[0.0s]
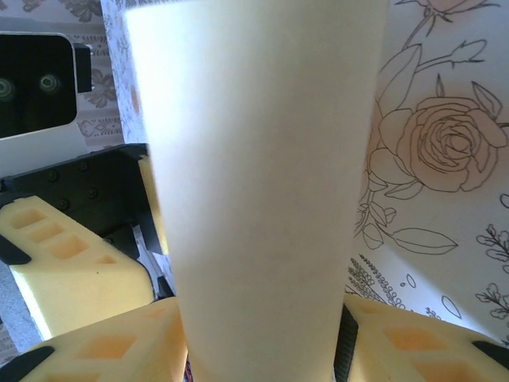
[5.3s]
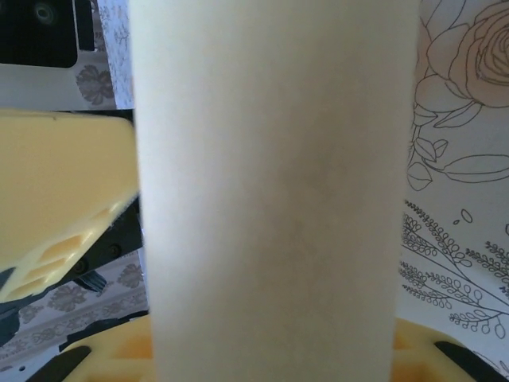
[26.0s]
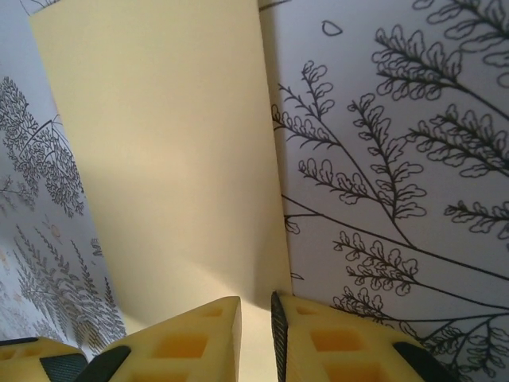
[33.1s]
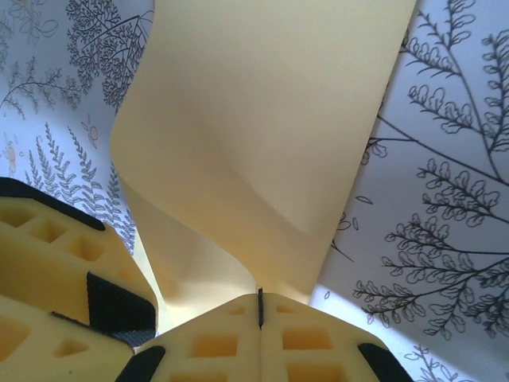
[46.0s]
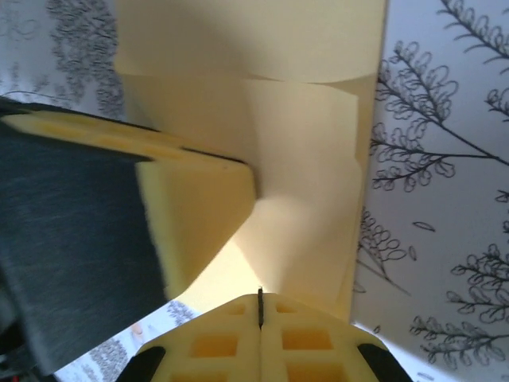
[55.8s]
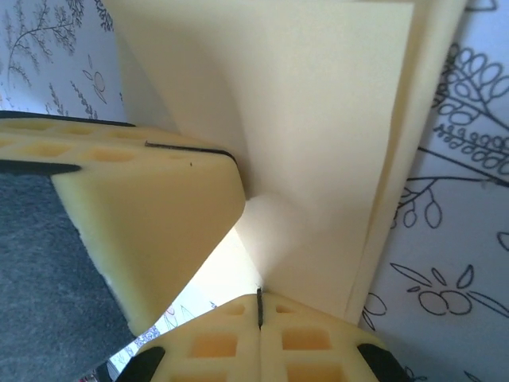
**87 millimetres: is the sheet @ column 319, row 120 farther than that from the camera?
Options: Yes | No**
No

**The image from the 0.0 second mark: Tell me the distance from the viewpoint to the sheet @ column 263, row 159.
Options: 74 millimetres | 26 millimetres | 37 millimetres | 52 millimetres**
52 millimetres

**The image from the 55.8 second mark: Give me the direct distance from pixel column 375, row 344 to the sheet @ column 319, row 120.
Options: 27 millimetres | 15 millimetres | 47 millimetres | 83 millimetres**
47 millimetres

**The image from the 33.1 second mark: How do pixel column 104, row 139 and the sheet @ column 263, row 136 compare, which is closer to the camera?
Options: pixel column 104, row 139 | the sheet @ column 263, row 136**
the sheet @ column 263, row 136

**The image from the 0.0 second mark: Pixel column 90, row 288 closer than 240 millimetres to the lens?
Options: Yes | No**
Yes

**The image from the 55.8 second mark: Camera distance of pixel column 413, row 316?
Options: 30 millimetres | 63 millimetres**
63 millimetres

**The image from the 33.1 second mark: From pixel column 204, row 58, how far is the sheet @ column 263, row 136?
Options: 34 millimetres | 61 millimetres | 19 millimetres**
34 millimetres

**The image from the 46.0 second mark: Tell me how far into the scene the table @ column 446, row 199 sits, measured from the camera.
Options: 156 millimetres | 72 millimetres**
72 millimetres

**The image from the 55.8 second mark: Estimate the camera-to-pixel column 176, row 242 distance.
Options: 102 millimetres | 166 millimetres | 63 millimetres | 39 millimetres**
63 millimetres

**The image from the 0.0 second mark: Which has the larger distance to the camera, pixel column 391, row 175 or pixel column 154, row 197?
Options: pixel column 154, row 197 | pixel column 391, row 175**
pixel column 154, row 197

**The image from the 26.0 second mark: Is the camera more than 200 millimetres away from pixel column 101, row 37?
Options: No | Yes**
No

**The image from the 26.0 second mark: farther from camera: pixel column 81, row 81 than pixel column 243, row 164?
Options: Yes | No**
Yes

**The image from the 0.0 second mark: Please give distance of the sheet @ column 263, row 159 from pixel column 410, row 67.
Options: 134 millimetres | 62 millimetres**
62 millimetres

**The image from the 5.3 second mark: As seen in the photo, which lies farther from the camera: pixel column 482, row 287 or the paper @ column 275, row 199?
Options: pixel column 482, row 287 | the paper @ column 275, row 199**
pixel column 482, row 287

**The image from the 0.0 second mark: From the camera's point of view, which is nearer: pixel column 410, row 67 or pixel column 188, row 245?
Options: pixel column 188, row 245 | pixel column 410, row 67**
pixel column 188, row 245

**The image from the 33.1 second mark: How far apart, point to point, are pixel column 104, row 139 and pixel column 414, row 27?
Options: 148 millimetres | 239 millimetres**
148 millimetres

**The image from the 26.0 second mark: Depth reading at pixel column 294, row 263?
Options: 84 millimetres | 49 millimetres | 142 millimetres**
84 millimetres

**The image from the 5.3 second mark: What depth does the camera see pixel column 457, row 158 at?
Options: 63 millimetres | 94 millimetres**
94 millimetres

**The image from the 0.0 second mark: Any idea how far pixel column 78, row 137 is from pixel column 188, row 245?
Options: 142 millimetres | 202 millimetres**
142 millimetres

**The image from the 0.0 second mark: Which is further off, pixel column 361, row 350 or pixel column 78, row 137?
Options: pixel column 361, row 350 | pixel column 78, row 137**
pixel column 78, row 137

